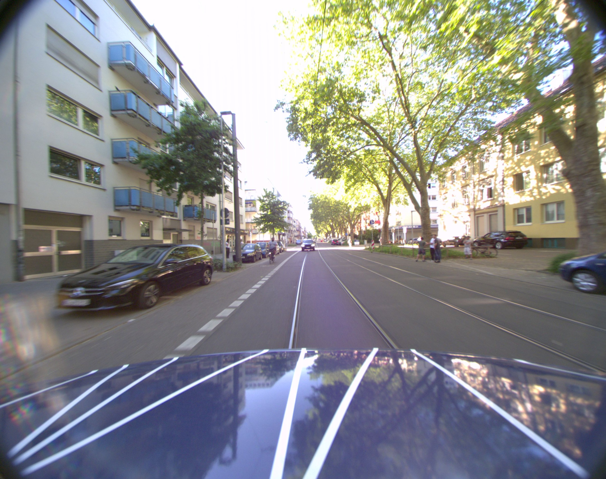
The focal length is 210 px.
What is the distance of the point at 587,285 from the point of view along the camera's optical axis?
18.3 ft

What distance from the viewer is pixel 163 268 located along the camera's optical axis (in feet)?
18.1

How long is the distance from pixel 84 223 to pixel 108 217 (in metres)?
1.08

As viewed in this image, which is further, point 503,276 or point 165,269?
point 503,276

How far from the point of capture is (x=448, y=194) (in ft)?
107

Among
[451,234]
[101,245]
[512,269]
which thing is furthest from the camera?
[451,234]

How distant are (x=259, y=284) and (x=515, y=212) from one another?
27231mm

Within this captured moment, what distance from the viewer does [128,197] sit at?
40.1 feet

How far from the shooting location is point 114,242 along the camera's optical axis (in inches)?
485

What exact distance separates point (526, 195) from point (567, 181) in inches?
679

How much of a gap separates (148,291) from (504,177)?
3173 centimetres

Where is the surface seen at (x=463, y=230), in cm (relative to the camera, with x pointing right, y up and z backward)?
(2200, 162, -2946)

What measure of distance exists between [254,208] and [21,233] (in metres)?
44.9

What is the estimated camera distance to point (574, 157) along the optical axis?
24.9ft

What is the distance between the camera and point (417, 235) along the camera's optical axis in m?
48.6

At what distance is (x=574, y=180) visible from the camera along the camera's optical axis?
762 cm

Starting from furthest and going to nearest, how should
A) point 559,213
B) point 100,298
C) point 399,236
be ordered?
point 399,236
point 559,213
point 100,298

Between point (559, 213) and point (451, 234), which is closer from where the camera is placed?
point (559, 213)

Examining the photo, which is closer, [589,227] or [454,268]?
[589,227]

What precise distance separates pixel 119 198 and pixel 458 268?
62.8 feet

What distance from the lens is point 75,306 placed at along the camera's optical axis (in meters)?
4.31

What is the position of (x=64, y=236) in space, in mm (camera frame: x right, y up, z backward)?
(-11548, 261, -10240)

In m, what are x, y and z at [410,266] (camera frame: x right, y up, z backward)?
(6.01, -1.41, -12.00)
